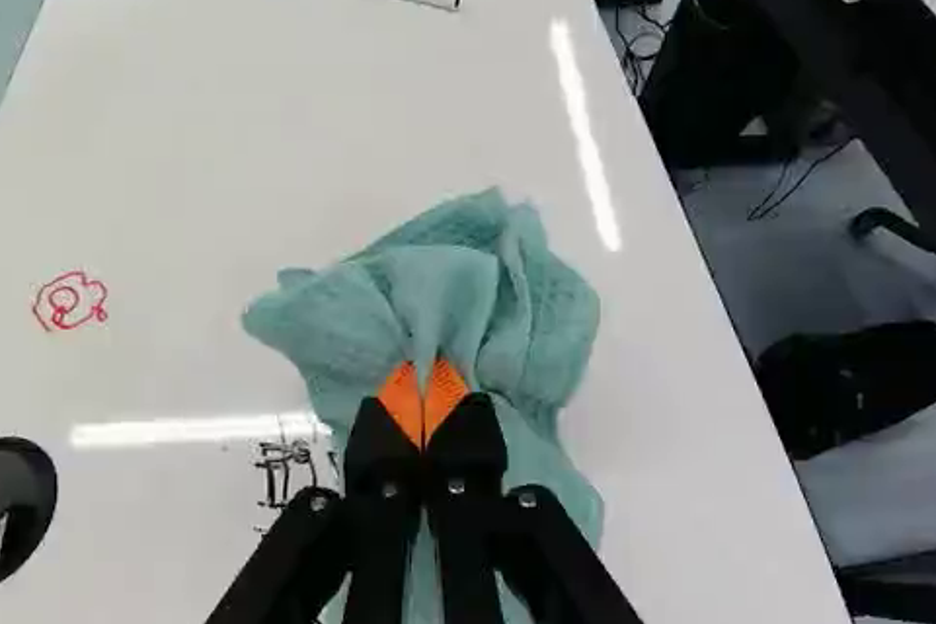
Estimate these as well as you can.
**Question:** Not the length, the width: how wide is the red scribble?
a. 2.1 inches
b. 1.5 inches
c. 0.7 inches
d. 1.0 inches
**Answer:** a

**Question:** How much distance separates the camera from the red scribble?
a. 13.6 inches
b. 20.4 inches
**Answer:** a

